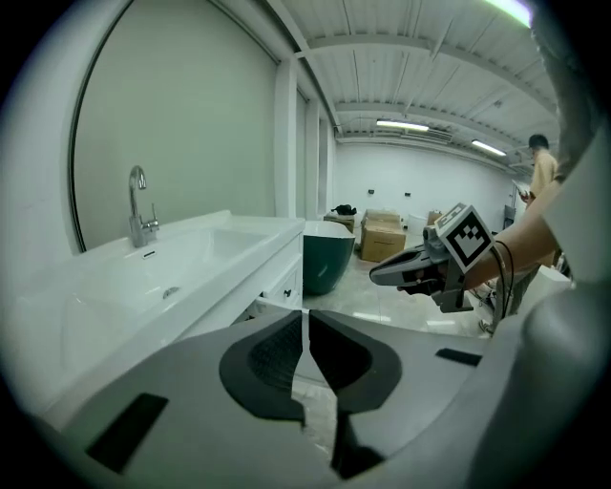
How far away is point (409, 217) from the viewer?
13.218 feet

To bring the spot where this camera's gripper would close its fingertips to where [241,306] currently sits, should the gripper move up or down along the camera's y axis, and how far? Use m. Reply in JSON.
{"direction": "down", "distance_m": 0.096}

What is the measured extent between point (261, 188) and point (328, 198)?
2.61m

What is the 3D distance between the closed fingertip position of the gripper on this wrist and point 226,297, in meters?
0.23

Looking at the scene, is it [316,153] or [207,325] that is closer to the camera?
[207,325]

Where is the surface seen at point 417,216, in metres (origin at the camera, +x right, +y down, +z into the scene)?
(3.466, -0.809, 3.806)

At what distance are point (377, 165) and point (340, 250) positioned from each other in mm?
4463

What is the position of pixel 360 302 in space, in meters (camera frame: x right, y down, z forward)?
(0.517, 0.573, 1.272)

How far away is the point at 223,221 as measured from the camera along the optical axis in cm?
76.4

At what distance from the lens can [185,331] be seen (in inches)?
6.60

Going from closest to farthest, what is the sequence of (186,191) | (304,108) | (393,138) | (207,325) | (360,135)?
(207,325) → (186,191) → (304,108) → (393,138) → (360,135)

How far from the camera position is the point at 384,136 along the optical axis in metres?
3.43

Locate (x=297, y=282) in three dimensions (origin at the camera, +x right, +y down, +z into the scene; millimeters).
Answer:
(-42, 192, 675)

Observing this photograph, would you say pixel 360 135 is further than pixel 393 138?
Yes

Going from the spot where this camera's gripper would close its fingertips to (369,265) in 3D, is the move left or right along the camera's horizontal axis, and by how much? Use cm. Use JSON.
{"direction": "right", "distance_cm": 89.6}

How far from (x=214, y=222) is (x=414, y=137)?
5.17 metres

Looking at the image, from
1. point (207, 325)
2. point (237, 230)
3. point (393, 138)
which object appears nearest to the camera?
point (207, 325)

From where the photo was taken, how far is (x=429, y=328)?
2.900ft

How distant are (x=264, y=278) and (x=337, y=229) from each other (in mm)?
1470

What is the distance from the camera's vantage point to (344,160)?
426.2 cm

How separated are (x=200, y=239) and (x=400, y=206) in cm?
529.3

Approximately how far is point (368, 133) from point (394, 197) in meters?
2.23

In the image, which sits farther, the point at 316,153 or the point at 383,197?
the point at 383,197

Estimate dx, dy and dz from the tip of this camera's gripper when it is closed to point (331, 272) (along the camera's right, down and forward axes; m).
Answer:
(0.192, 0.184, 0.991)

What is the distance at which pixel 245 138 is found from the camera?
1.00m

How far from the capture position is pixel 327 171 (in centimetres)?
316.0

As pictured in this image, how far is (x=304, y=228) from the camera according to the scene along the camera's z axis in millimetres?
683
